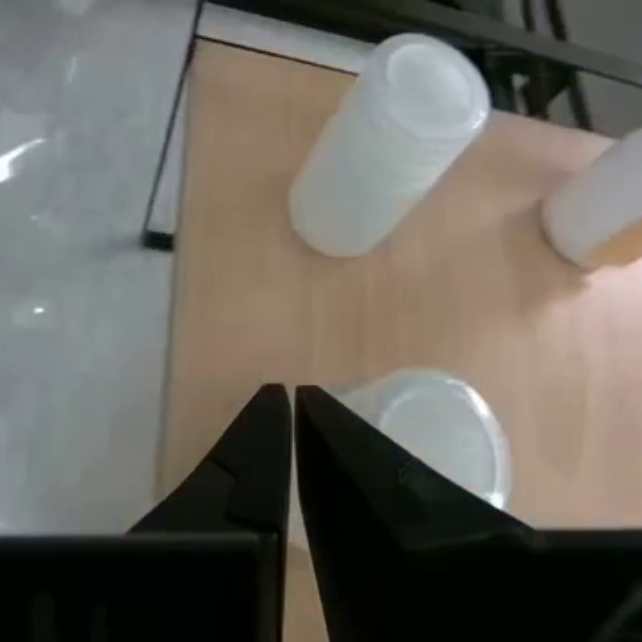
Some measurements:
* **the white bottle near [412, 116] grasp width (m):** 0.031
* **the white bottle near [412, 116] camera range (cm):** 13.7
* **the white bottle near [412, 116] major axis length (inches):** 2.5
